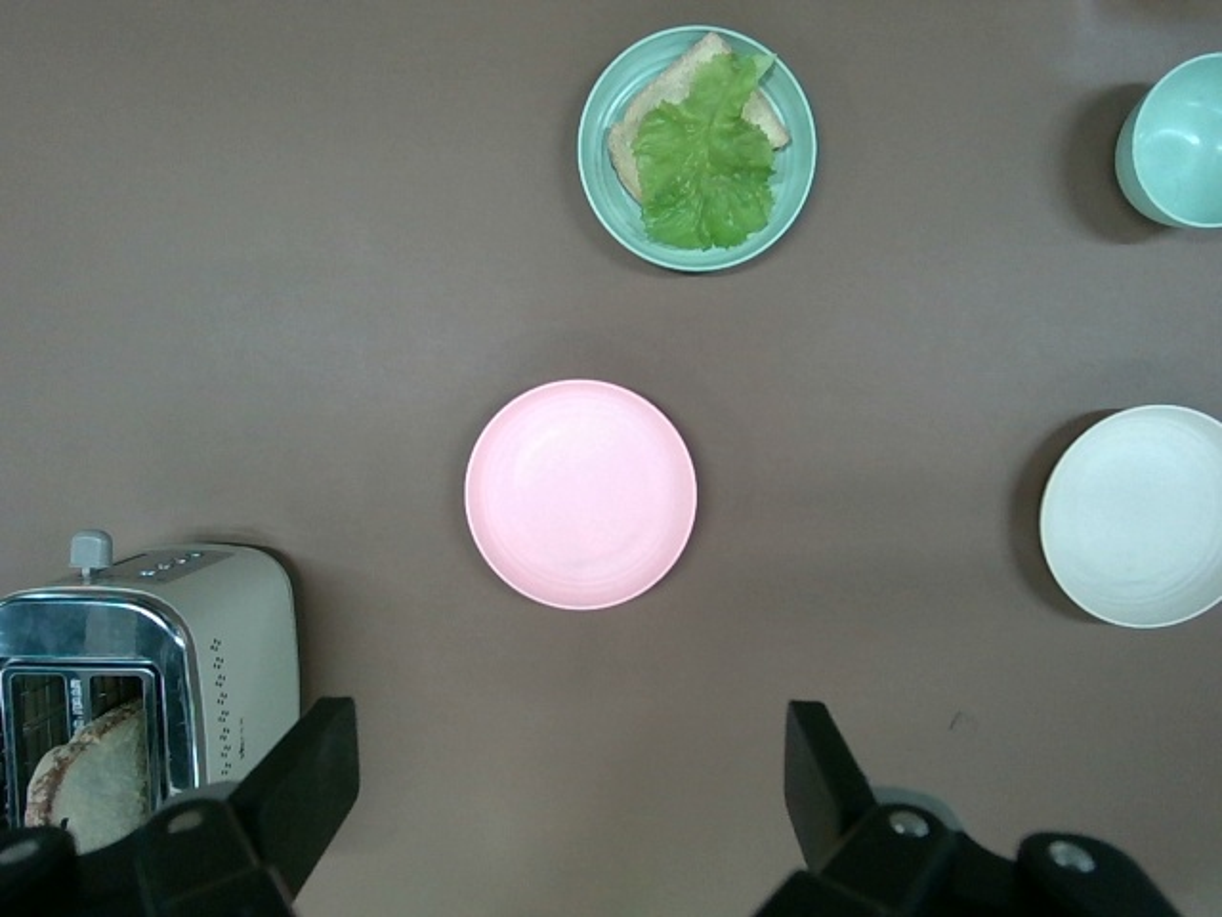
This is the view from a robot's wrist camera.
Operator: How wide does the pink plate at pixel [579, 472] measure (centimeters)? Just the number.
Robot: 19.5
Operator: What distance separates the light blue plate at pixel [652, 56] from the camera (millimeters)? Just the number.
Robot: 589
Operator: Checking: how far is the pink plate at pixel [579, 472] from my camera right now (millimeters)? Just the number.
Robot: 638
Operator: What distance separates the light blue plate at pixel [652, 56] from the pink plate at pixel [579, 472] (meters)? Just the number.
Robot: 0.343
